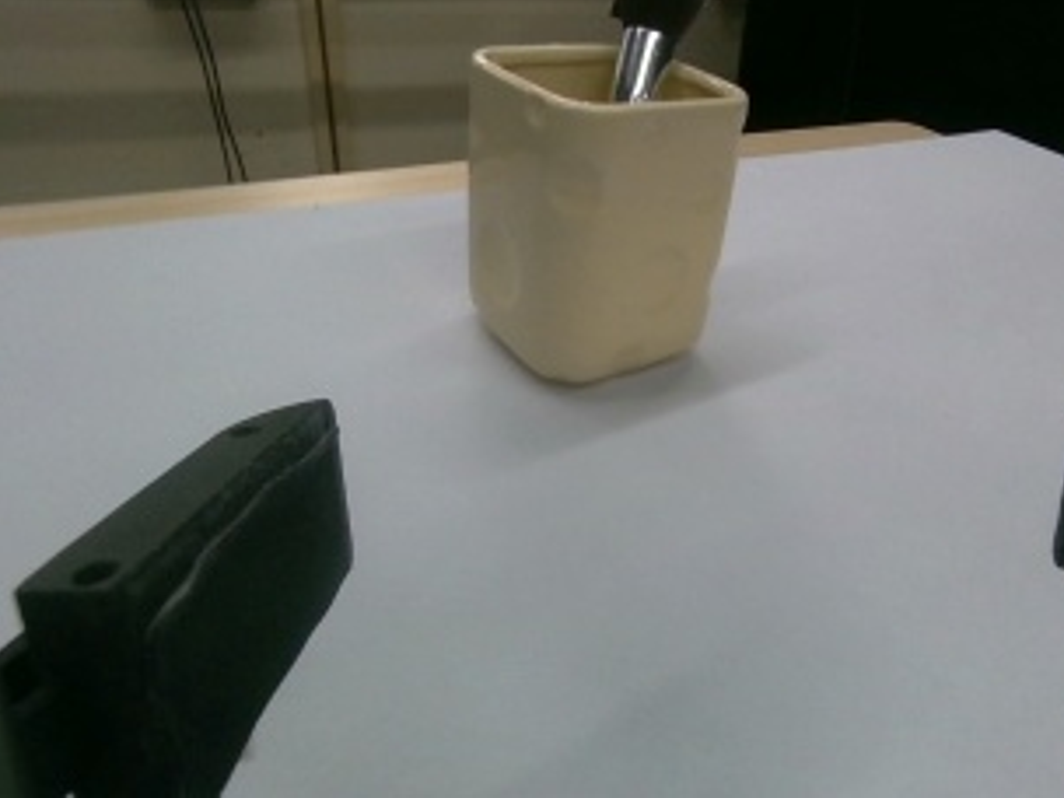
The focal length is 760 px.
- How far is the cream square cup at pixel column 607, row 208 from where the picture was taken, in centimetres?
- 24.9 centimetres.
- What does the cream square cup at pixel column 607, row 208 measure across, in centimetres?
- 9.6 centimetres.
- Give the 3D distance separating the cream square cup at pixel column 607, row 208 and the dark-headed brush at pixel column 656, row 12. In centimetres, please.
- 9.0 centimetres.
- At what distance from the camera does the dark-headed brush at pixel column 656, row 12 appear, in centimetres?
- 28.3 centimetres.
